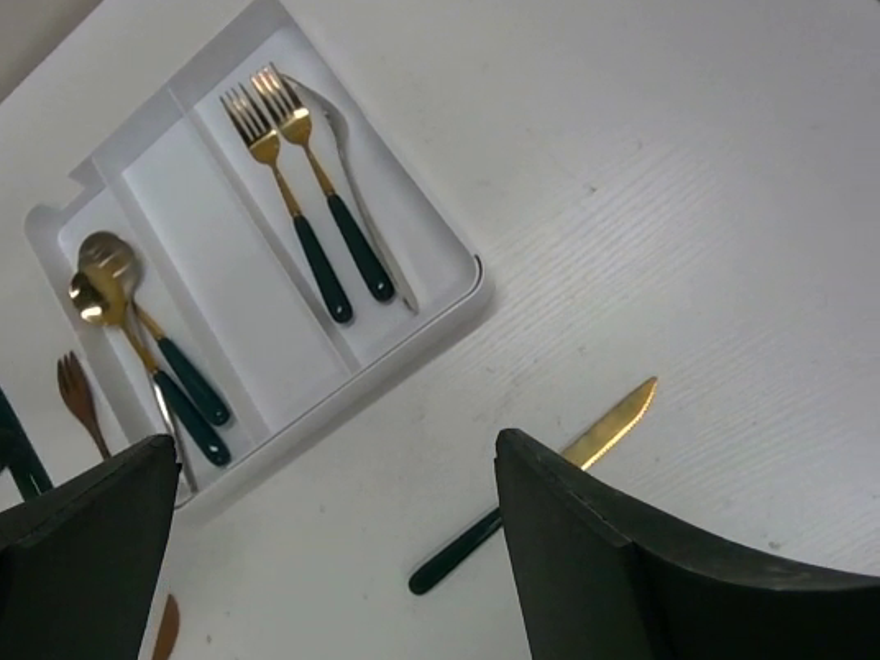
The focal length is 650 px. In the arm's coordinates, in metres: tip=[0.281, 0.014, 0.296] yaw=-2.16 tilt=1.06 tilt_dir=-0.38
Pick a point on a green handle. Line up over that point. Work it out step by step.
Green handle: pixel (375, 276)
Going straight down, the gripper lands at: (505, 451)
Offset right in the image ≈ -0.075 m
Offset up in the image ≈ 0.114 m
Image right, in the arm's axes = (cos(yaw), sin(yaw)) = (cos(-2.16), sin(-2.16)) = (-0.556, -0.831)
Image up, in the arm's axes = (-sin(yaw), cos(yaw)) = (0.831, -0.556)
Move = offset right × image right + offset up × image up = -0.075 × (-0.556, -0.831) + 0.114 × (0.831, -0.556) = (0.136, -0.001) m
Goal = tip + move = (0.281, 0.014) + (0.136, -0.001) = (0.417, 0.013) m
Length of the move = √(0.136² + (-0.001)²) = 0.136 m
Lined up already (within 0.02 m)? 0.136 ≥ 0.02, so no
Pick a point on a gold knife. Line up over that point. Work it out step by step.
Gold knife: pixel (623, 416)
Going straight down, the gripper lands at: (505, 451)
Offset right in the image ≈ 0.069 m
Offset up in the image ≈ 0.019 m
Image right, in the arm's axes = (cos(yaw), sin(yaw)) = (cos(-2.16), sin(-2.16)) = (-0.556, -0.831)
Image up, in the arm's axes = (-sin(yaw), cos(yaw)) = (0.831, -0.556)
Move = offset right × image right + offset up × image up = 0.069 × (-0.556, -0.831) + 0.019 × (0.831, -0.556) = (-0.023, -0.068) m
Goal = tip + move = (0.281, 0.014) + (-0.023, -0.068) = (0.258, -0.054) m
Length of the move = √((-0.023)² + (-0.068)²) = 0.072 m
Lined up already (within 0.02 m)? 0.072 ≥ 0.02, so no
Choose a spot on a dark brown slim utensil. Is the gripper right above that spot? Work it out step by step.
Dark brown slim utensil: pixel (76, 389)
Going straight down, the gripper lands at: (505, 451)
Offset right in the image ≈ -0.327 m
Offset up in the image ≈ 0.053 m
Image right, in the arm's axes = (cos(yaw), sin(yaw)) = (cos(-2.16), sin(-2.16)) = (-0.556, -0.831)
Image up, in the arm's axes = (-sin(yaw), cos(yaw)) = (0.831, -0.556)
Move = offset right × image right + offset up × image up = -0.327 × (-0.556, -0.831) + 0.053 × (0.831, -0.556) = (0.226, 0.242) m
Goal = tip + move = (0.281, 0.014) + (0.226, 0.242) = (0.507, 0.256) m
Length of the move = √(0.226² + 0.242²) = 0.331 m
Lined up (within 0.02 m)? 0.331 ≥ 0.02, so no
